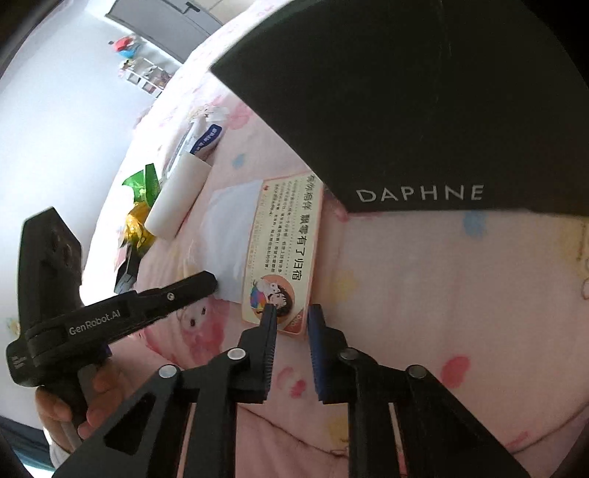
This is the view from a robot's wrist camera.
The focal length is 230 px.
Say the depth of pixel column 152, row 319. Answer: about 11.1 cm
